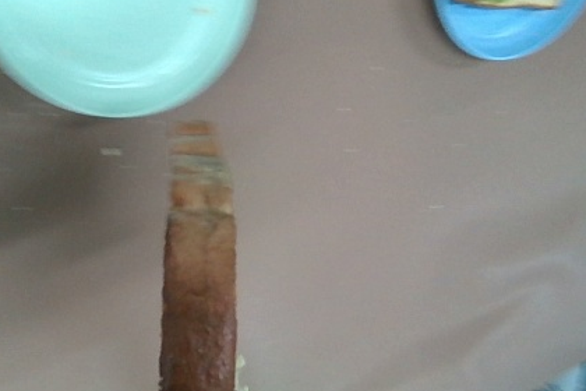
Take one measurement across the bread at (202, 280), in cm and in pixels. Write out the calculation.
True span ≈ 1.7 cm
Opposite edges: (164, 279), (234, 282)
Span in pixels = √((234 - 164)² + (282 - 279)²) = 70 px
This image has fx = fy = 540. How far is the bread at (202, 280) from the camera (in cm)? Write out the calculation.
Distance from the camera = focal length · true span / span in pixels = 540 · 1.7 / 70 = 13.1 cm
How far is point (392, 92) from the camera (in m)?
0.524
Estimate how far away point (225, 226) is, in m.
0.141
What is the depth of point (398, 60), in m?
0.510
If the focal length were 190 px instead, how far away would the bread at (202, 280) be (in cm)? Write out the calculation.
Distance from the camera = focal length · true span / span in pixels = 190 · 1.7 / 70 = 4.6 cm
